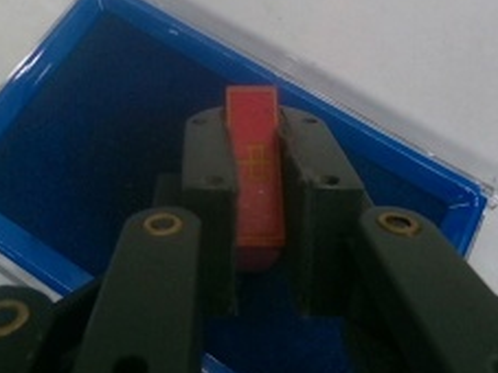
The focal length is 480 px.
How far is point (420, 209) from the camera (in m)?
0.131
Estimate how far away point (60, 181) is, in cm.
12.8
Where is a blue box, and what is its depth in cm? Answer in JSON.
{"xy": [73, 123], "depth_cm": 13.4}
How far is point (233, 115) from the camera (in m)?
0.103
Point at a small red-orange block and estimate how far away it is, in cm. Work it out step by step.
Position in the image: (255, 178)
Edges: (251, 85), (259, 267)
Apparent size = sqrt((259 - 251)**2 + (267 - 85)**2) = 182 px
Real size ~ 3.9 cm
Depth = focal length * real size / apparent size = 480 * 3.9 / 182 = 10.3 cm
